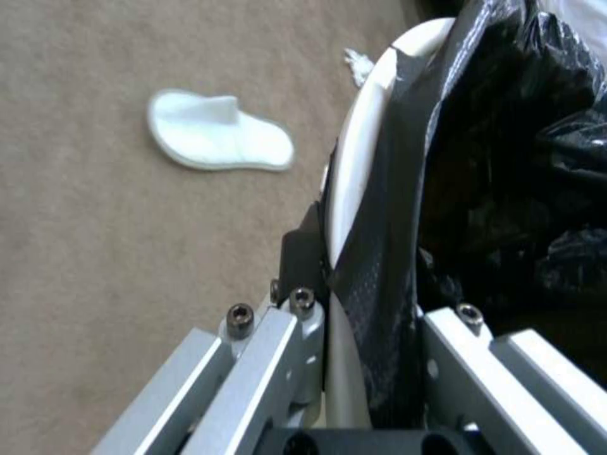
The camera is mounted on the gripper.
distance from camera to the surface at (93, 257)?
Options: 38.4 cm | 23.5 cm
38.4 cm
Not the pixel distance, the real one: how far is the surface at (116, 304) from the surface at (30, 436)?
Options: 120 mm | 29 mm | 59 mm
120 mm
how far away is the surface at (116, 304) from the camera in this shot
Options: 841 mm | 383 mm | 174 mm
383 mm
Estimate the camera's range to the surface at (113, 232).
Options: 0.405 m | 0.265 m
0.405 m
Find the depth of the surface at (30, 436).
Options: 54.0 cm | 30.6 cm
30.6 cm
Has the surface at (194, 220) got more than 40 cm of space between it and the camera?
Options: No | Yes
Yes
